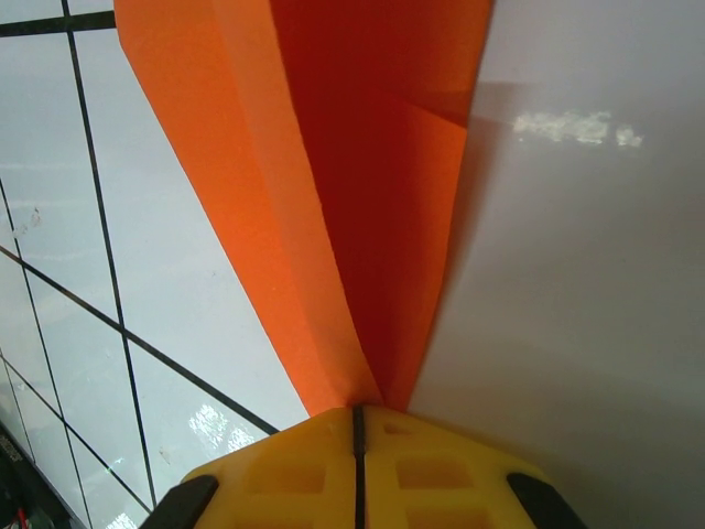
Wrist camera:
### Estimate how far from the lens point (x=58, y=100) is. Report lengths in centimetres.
Around 14.0 cm.

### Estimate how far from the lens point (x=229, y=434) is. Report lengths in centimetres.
Around 13.3 cm.

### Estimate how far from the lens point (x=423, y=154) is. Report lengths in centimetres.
Around 6.4 cm.

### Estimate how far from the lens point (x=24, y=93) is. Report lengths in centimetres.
Around 15.5 cm.

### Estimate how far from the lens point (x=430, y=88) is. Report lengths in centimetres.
Around 6.0 cm.

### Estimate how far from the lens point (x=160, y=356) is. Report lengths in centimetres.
Around 14.7 cm.

